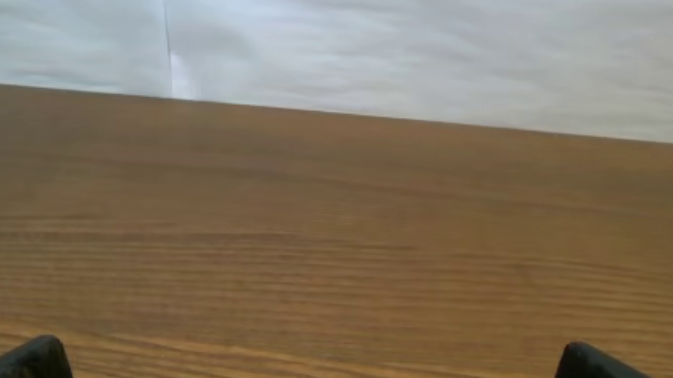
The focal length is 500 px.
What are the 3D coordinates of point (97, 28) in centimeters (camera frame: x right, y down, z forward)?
(-28.7, -19.2, 59.5)

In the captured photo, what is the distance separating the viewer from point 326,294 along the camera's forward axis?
1.166ft

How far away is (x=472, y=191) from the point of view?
49.3 cm

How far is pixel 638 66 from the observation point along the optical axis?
0.59m

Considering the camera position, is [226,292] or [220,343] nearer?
[220,343]

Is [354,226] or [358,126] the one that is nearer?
[354,226]

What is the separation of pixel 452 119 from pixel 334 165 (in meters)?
0.20

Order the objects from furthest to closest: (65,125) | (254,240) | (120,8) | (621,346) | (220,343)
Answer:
(120,8) → (65,125) → (254,240) → (621,346) → (220,343)

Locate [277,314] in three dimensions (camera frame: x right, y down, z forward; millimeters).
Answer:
(-40, 85, 335)

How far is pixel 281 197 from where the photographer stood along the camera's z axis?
459 millimetres

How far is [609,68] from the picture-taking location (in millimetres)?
588

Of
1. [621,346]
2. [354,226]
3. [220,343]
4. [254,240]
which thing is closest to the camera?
[220,343]

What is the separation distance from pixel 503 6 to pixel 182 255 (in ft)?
1.41

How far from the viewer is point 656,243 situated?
0.44 metres

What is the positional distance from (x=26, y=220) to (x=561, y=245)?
0.45 meters

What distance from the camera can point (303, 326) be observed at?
0.33 meters

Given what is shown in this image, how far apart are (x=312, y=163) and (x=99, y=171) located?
0.21 metres

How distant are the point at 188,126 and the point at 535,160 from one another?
38.8 centimetres

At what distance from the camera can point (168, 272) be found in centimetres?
36.0

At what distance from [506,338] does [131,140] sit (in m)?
0.41

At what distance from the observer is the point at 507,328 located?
343 mm

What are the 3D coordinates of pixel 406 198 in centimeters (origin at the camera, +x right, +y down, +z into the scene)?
(6.5, 1.0, 47.3)

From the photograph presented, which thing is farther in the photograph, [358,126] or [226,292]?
[358,126]
